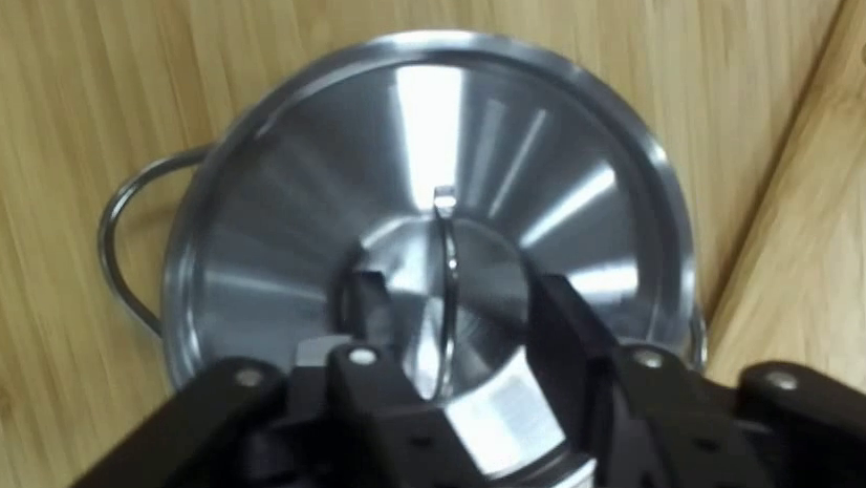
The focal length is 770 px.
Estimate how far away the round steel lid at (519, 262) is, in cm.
17.7
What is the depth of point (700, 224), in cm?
24.1
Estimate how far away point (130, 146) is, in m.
0.223
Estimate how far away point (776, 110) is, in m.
0.236
